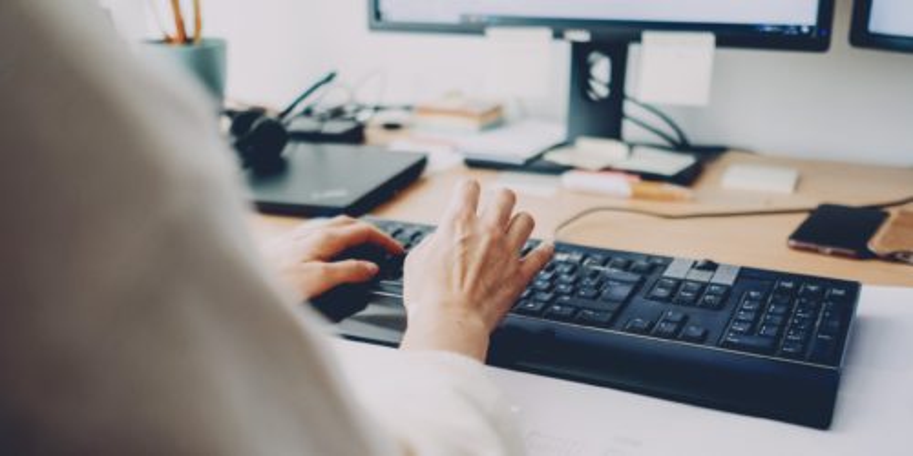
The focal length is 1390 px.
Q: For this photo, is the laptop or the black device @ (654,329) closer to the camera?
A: black device
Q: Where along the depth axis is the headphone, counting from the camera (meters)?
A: 1.61
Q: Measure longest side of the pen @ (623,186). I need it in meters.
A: 0.14
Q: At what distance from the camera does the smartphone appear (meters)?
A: 1.38
